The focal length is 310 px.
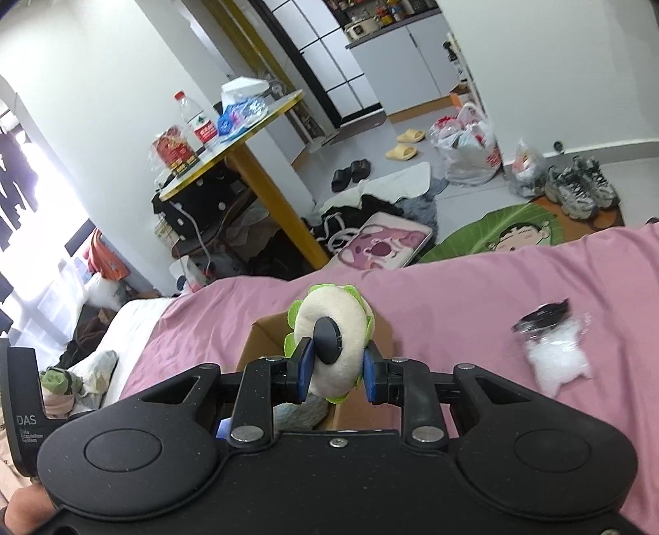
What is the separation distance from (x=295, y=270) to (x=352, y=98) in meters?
2.202

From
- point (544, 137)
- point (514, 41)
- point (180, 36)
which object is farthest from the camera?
point (180, 36)

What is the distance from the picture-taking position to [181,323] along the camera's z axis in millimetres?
676

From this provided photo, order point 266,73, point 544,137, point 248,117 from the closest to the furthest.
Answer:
point 248,117 → point 544,137 → point 266,73

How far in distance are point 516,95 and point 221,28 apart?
2.829 meters

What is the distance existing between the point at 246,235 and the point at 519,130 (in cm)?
141.3

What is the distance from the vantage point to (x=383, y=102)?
7.077 ft

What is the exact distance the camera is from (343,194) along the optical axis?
1734mm

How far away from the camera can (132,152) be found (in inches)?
47.26

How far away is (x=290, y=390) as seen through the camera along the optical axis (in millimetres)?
93

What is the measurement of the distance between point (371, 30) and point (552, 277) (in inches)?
89.97

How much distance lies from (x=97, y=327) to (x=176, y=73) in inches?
69.43

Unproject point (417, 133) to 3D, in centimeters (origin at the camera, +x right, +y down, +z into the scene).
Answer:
(49.8, -87.8, 177.5)

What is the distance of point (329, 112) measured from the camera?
2.823m

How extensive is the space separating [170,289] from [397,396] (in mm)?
1709

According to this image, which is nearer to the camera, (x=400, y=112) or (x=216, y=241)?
(x=216, y=241)

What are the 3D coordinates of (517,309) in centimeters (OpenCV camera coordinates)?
(19.2, 4.0, 29.0)

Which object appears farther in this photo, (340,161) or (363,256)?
(340,161)

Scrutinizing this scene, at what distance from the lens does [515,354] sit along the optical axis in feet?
0.854

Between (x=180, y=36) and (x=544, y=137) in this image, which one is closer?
(x=544, y=137)

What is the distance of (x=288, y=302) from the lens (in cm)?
49.8

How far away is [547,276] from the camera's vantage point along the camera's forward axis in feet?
0.942

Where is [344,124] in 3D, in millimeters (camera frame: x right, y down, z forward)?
(61, -1500, 2879)
